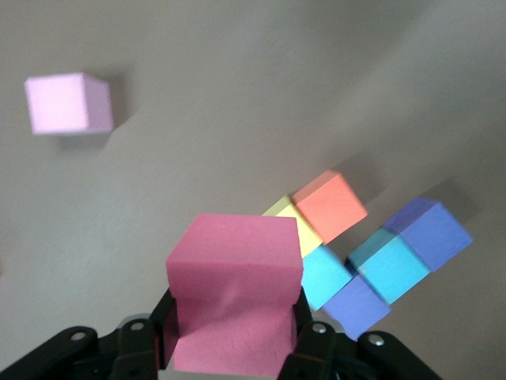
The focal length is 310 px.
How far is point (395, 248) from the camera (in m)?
0.36
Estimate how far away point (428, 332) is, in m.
0.43
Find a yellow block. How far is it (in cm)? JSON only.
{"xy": [310, 241], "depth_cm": 35.2}
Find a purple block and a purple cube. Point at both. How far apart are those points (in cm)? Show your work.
Purple block: pixel (67, 103), depth ≈ 33.9 cm
Purple cube: pixel (357, 308), depth ≈ 36.5 cm
Difference in the image plane ≈ 40.9 cm
Depth difference = 36.5 - 33.9 = 2.6 cm
Total distance = sqrt(difference in the image plane^2 + depth difference^2) = sqrt(40.9^2 + 2.6^2) = 41.0 cm
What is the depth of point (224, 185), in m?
0.41
